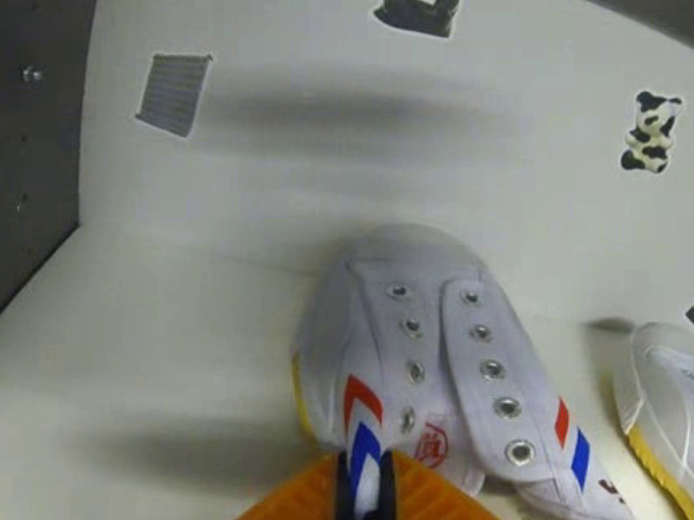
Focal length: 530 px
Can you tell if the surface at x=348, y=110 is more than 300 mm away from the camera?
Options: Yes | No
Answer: No
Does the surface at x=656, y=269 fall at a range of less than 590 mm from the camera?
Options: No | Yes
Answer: Yes
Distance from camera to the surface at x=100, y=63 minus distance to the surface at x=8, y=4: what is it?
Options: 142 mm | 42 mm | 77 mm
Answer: 77 mm
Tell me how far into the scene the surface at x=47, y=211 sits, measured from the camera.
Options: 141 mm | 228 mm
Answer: 228 mm
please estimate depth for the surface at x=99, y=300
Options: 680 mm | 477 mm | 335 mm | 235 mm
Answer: 235 mm
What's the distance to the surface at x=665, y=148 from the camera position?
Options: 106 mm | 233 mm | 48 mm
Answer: 233 mm
